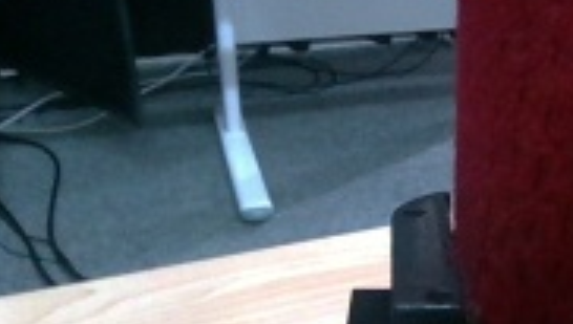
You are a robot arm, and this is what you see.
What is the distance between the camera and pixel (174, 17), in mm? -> 2067 mm
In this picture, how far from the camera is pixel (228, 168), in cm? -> 165.0 cm
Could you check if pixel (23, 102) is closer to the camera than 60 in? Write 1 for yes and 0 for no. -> 0
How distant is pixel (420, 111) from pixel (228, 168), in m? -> 0.596 m
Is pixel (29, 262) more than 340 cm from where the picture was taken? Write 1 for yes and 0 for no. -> 0
